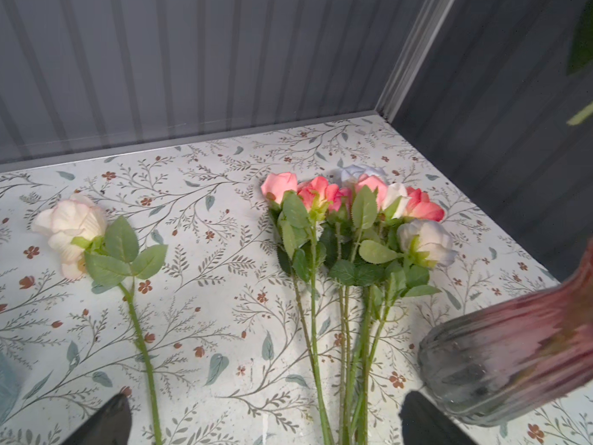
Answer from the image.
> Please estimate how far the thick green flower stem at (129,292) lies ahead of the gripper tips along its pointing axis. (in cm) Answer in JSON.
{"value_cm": 21.7}
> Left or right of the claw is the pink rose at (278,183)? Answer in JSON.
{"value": "right"}
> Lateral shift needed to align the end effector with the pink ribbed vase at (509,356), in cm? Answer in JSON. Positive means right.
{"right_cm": 21.2}
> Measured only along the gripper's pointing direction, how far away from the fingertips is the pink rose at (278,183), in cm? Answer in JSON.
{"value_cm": 35.8}
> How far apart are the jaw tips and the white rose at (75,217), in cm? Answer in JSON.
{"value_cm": 32.4}
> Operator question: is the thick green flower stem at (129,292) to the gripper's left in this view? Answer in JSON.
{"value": true}
